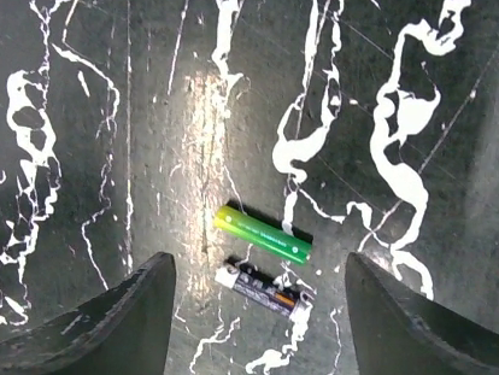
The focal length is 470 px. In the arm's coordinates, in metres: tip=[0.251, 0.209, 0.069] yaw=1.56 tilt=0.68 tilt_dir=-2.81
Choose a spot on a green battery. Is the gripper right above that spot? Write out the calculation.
Green battery: pixel (247, 228)
Going straight down, the gripper lands at: (299, 220)
Error right in the picture ~ -0.021 m
Error up in the picture ~ -0.002 m
Picture right, in the arm's axes = (cos(yaw), sin(yaw)) = (cos(1.56), sin(1.56)) = (0.011, 1.000)
Picture up, in the arm's axes = (-sin(yaw), cos(yaw)) = (-1.000, 0.011)
Move = error right * picture right + error up * picture up = -0.021 * (0.011, 1.000) + (-0.002) * (-1.000, 0.011) = (0.002, -0.021) m
Target = tip + move = (0.251, 0.209) + (0.002, -0.021) = (0.253, 0.188) m
Distance to move = sqrt(0.002**2 + (-0.021)**2) = 0.021 m
Lined up (within 0.02 m)? 0.021 >= 0.02, so no
